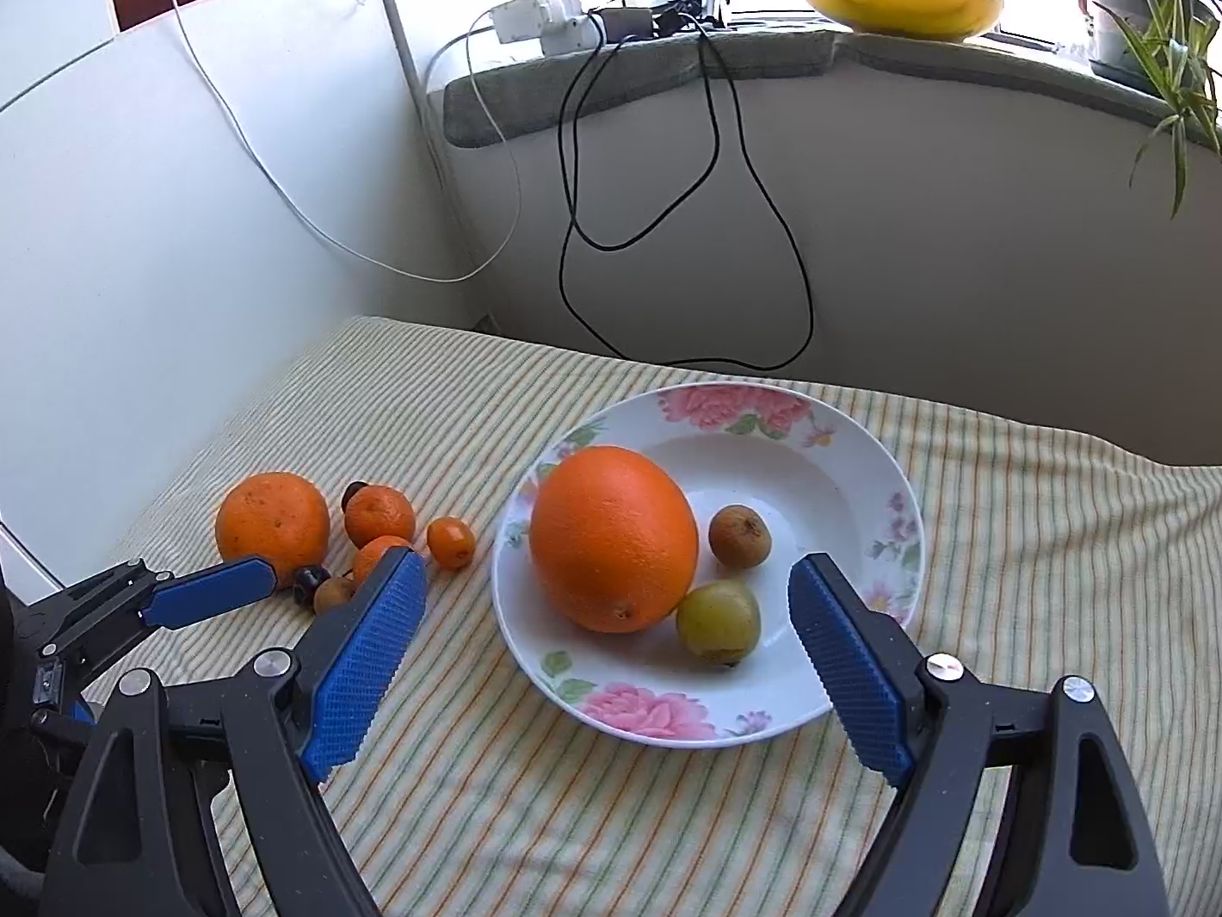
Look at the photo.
Given the small brown fruit located at [740, 541] and the white flowered plate located at [779, 451], the object that is smaller in reality is the small brown fruit.
The side of the image the striped cloth located at [525, 848] must move toward to reach the white flowered plate located at [779, 451] is the right.
To place the small brown fruit located at [740, 541] at the striped cloth located at [525, 848], the robot would have to move it horizontally to the left in the image.
